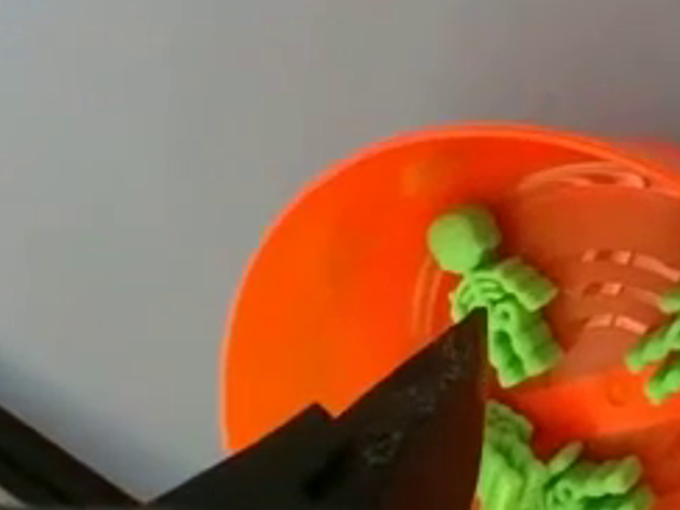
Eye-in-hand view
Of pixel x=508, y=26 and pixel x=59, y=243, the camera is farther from pixel x=59, y=243.
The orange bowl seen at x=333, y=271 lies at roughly 6.6 inches from the camera.
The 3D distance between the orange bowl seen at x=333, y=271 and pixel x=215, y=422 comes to 3.6 inches.
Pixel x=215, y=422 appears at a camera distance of 9.7 inches.
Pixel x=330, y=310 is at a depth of 6.8 inches.
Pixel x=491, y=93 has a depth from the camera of 6.7 inches.
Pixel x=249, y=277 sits 6.1 inches from the camera.
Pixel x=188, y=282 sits 9.3 inches from the camera.
